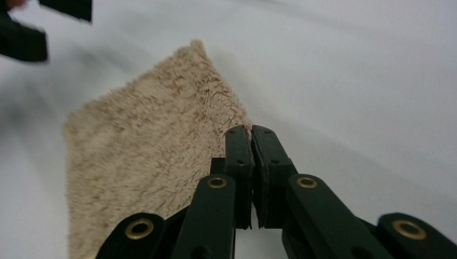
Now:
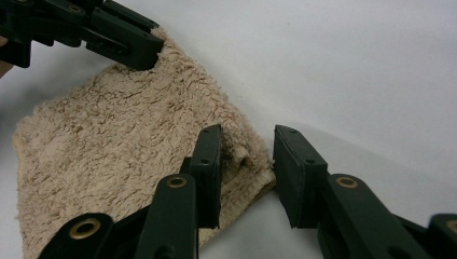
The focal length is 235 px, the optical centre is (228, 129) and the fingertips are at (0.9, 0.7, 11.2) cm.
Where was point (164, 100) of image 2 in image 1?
[191, 110]
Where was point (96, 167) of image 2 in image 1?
[132, 163]
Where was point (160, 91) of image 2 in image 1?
[188, 100]
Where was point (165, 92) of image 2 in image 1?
[192, 101]
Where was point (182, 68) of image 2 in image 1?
[210, 79]
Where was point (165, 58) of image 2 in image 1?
[194, 64]
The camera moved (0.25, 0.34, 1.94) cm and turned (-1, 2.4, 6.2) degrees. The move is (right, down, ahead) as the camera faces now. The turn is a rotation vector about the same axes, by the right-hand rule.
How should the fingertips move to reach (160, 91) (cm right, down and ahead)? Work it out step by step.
Same point in image 1: (188, 100)
Lens distortion: small, but the parallax is too slight for a reliable depth
Estimated depth ≈ 14.6 cm
Right of the camera = (x − centre x) × depth ÷ focal length = (160 − 228) × 14.6 ÷ 235 = -4.2 cm
Down from the camera = (y − centre y) × depth ÷ focal length = (91 − 129) × 14.6 ÷ 235 = -2.4 cm
Offset = (right, down, depth) − fingertips = (-4.2, -2.4, 14.6) − (0.9, 0.7, 11.2) = (-5.1, -3.1, 3.4) cm
Between the fingers? no
